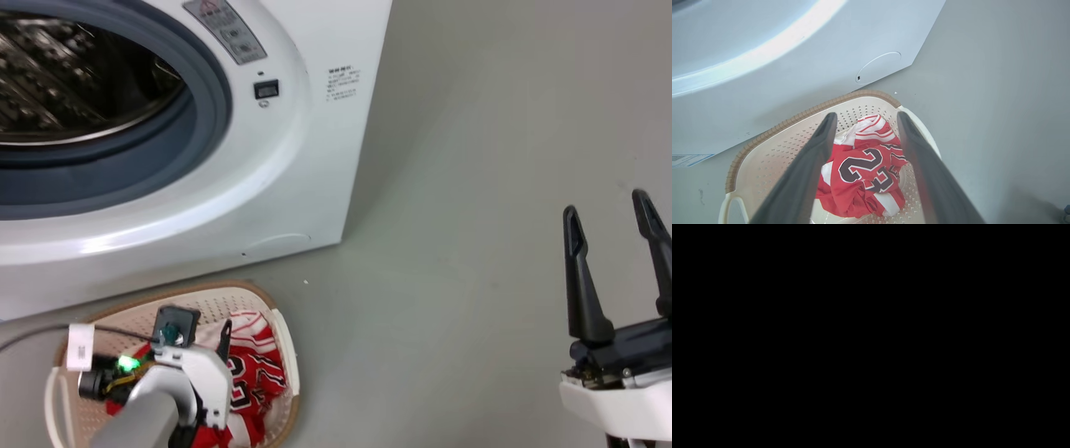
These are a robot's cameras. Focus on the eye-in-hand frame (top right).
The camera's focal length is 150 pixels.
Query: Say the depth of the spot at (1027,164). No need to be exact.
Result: 15 inches.
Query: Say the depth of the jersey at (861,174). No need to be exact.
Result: 10 inches.
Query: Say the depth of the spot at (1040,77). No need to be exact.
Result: 18 inches.
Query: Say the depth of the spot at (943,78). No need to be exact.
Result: 18 inches.
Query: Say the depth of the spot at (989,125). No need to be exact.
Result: 16 inches.
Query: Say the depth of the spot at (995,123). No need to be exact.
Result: 16 inches.
